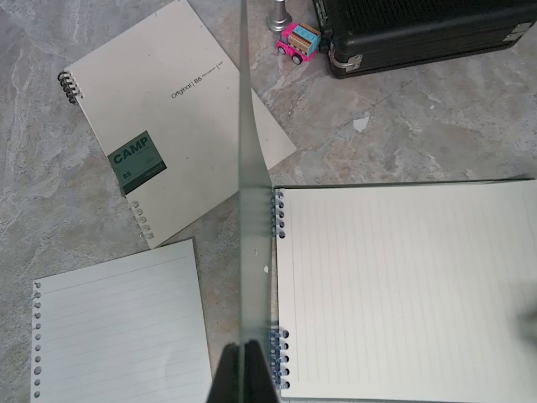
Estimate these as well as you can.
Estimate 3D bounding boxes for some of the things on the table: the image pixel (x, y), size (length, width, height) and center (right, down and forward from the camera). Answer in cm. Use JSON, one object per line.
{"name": "pink toy car", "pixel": [300, 42], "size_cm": [4.9, 3.0, 3.5], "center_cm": [3.6, -17.6, 36.7]}

